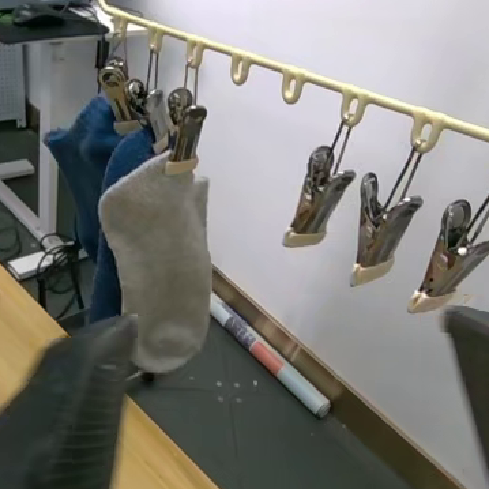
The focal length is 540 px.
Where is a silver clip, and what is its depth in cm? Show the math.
Position in the image: (184, 153)
Edge pixels: (179, 173), (199, 106)
Span in pixels = √((199 − 179)² + (173 − 106)²) = 70 px
True span ≈ 4.1 cm
Distance from the camera = focal length × true span ÷ span in pixels = 540 × 4.1 ÷ 70 = 31.6 cm
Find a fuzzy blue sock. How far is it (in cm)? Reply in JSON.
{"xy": [81, 149], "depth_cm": 37.9}
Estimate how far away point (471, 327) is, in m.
0.095
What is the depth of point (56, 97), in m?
1.238
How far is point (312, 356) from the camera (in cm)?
125.3
